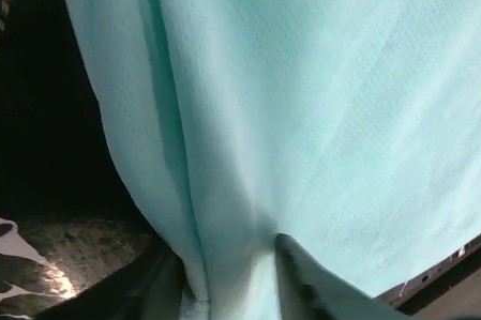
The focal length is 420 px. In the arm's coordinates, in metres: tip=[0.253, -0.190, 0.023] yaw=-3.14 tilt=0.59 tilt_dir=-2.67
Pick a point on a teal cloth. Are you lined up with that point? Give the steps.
Teal cloth: pixel (356, 92)
Spot straight below the gripper: (229, 244)
Gap right in the image: about 0.040 m
Gap up in the image: about 0.052 m
Image right, in the arm's axes = (cos(yaw), sin(yaw)) = (cos(-3.14), sin(-3.14)) = (-1.000, -0.002)
Image up, in the arm's axes = (-sin(yaw), cos(yaw)) = (0.002, -1.000)
Move = gap right * image right + gap up * image up = 0.040 * (-1.000, -0.002) + 0.052 * (0.002, -1.000) = (-0.040, -0.052) m
Goal = tip + move = (0.253, -0.190) + (-0.040, -0.052) = (0.213, -0.242) m
Distance to move = sqrt((-0.040)^2 + (-0.052)^2) = 0.066 m
Lined up (within 0.02 m)? 0.066 >= 0.02, so no
